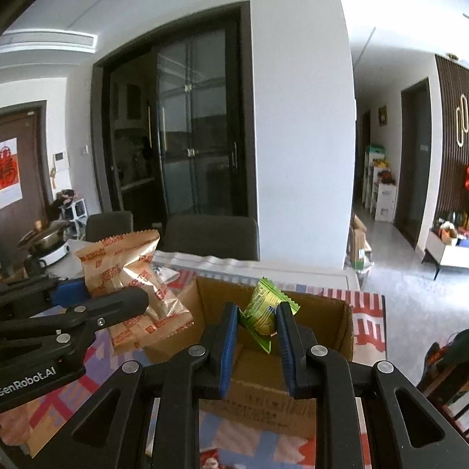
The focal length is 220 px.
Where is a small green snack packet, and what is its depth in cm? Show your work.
Location: (258, 318)
Opposite edges: (252, 335), (281, 291)
Size in pixels = √((281 - 252)² + (335 - 291)²) = 53 px
Real size ≈ 2.9 cm
Depth = focal length × real size / size in pixels = 220 × 2.9 / 53 = 12.0 cm
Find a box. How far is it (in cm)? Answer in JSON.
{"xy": [258, 401], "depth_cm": 17.9}
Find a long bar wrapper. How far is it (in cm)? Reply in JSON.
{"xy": [116, 262], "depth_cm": 12.5}
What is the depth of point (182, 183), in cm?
158.4
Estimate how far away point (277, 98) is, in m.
1.078
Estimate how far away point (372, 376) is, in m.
0.063
